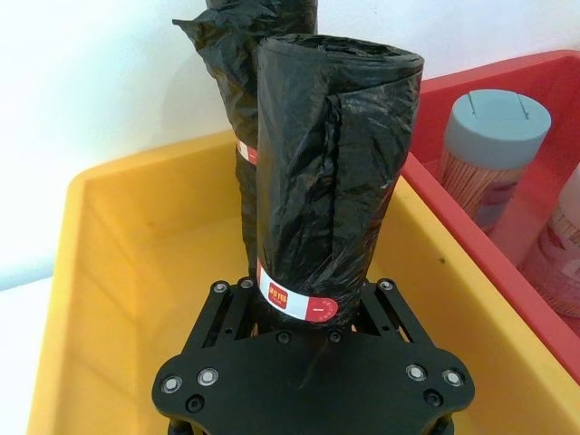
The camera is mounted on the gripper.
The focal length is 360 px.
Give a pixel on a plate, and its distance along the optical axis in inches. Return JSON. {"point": null, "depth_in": null}
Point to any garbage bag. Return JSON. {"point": [335, 172]}
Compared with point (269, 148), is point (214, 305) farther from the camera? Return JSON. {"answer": true}
